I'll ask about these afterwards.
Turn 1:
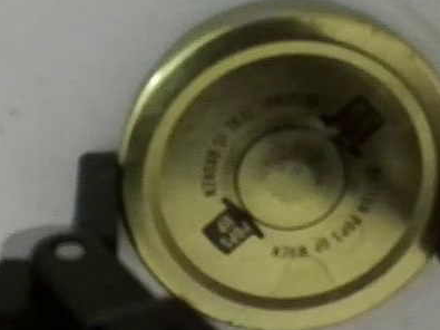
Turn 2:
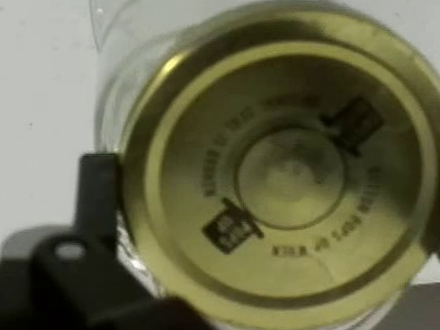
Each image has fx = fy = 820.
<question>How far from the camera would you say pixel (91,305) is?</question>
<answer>Maybe 10.4 centimetres.</answer>
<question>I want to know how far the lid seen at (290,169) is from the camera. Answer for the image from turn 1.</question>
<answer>Close to 15.6 centimetres.</answer>
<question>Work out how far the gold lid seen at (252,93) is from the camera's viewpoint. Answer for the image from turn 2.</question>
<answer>I'd estimate 15.0 centimetres.</answer>
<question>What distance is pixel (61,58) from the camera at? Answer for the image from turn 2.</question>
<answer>Depth: 33.7 centimetres.</answer>
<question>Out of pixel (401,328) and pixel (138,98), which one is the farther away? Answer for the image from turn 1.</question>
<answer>Pixel (401,328).</answer>
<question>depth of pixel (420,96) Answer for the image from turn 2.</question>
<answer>15.3 centimetres or so.</answer>
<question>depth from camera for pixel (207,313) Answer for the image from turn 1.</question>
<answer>Somewhere near 16.3 centimetres.</answer>
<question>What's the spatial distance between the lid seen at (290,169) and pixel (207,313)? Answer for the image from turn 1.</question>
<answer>Roughly 3.3 centimetres.</answer>
